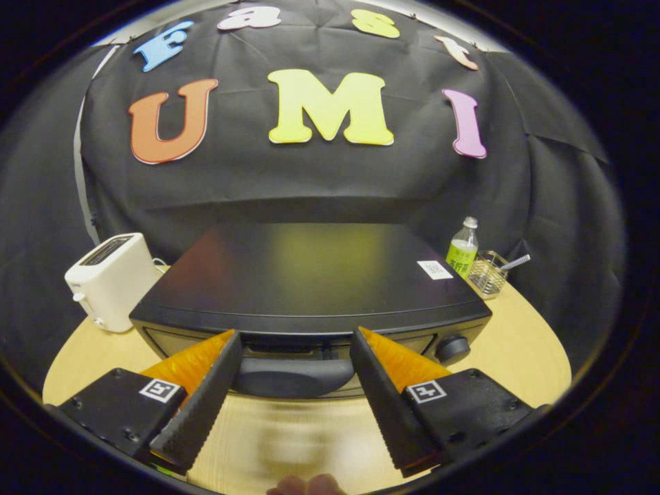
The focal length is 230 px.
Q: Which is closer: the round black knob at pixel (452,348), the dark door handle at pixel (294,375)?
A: the dark door handle
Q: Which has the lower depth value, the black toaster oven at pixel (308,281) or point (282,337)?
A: point (282,337)
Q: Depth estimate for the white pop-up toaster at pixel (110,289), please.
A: 24.7 centimeters
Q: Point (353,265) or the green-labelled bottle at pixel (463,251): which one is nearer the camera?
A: point (353,265)
